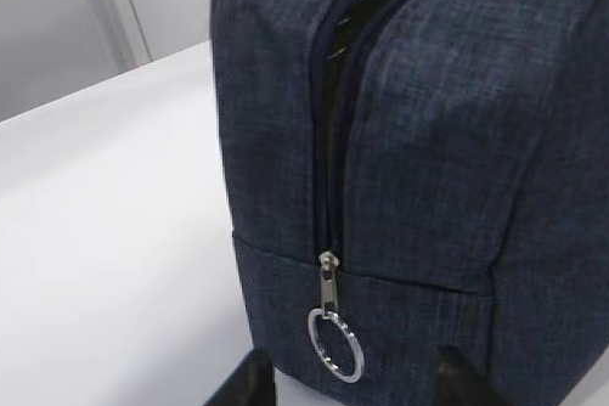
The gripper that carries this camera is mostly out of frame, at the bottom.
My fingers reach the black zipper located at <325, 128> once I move 0.5 cm to the left, 3.6 cm up and 7.9 cm forward.
